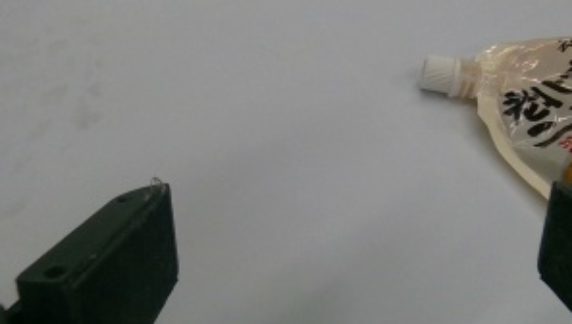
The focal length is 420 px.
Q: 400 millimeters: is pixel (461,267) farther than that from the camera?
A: no
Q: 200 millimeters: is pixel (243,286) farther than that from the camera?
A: no
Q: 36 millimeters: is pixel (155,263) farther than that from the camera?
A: yes
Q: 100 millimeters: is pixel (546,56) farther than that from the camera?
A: yes
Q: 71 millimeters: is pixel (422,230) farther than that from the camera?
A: yes
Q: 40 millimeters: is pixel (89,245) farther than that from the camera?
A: yes
